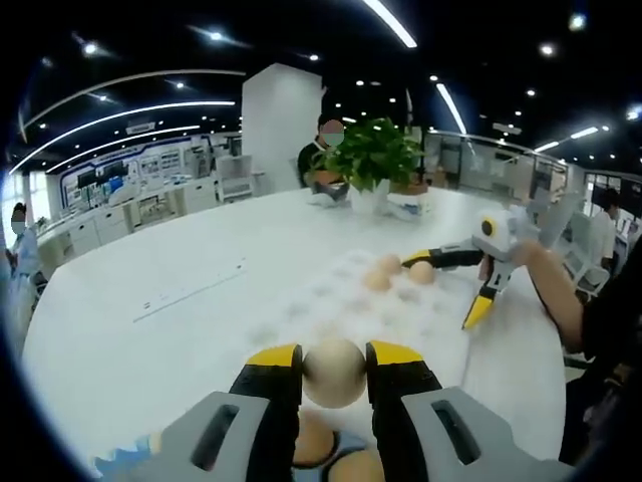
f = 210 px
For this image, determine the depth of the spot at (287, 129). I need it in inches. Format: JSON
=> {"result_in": 116.2}
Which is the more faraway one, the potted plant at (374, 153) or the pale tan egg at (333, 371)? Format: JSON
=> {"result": "potted plant"}
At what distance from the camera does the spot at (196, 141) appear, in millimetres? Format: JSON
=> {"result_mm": 4078}
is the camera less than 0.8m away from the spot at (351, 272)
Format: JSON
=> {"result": true}
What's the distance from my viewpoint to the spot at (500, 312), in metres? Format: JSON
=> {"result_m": 0.255}
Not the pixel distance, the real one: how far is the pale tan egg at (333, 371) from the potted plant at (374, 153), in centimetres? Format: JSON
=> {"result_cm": 63.0}
